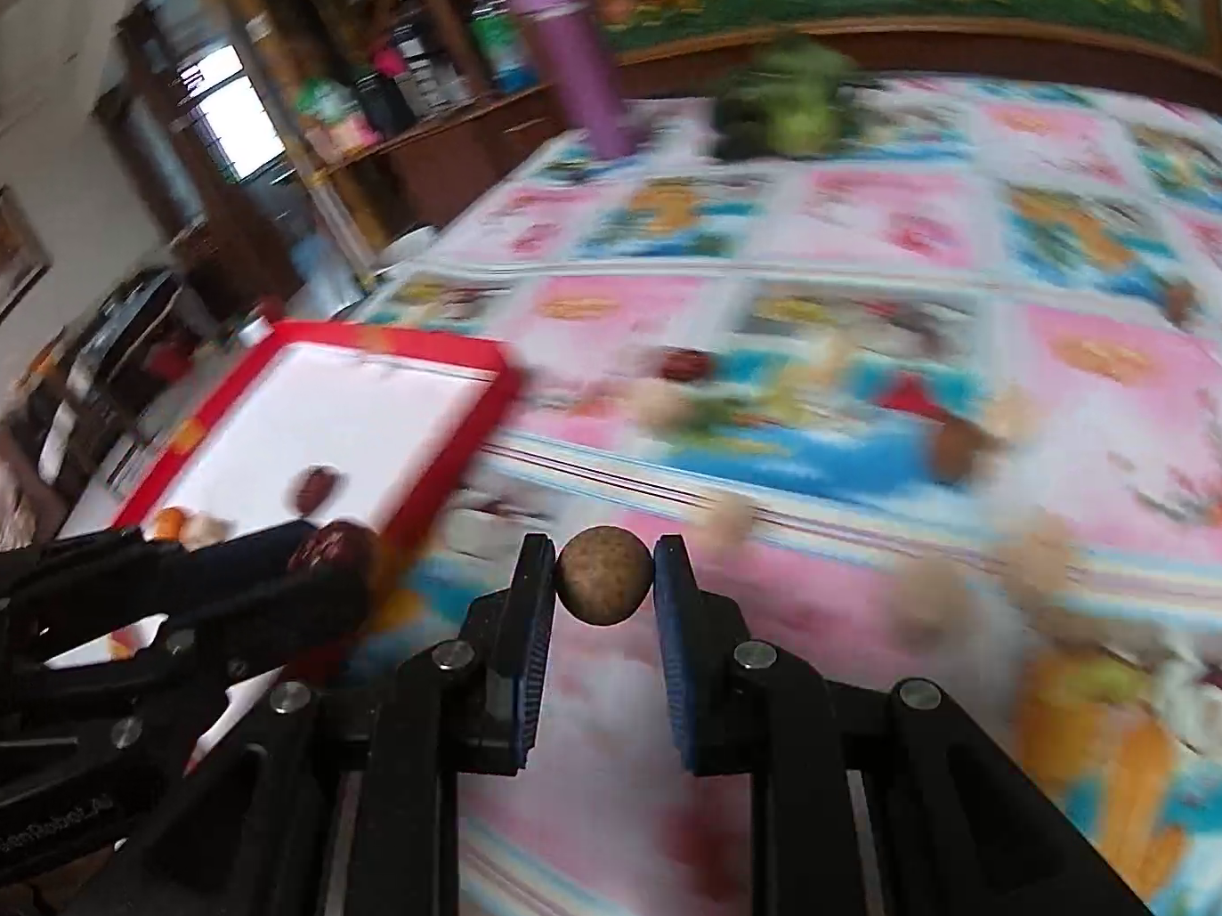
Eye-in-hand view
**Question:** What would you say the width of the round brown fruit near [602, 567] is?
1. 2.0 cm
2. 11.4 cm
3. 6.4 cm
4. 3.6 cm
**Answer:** 1

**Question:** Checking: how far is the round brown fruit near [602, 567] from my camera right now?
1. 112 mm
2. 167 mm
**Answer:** 1

